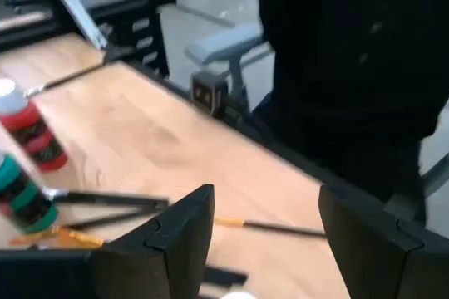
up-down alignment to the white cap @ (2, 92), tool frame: Up by 0.023 m.
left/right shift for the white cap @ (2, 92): Left by 0.232 m.
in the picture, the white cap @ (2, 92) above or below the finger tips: Above.
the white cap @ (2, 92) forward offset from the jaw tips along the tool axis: 0.151 m.
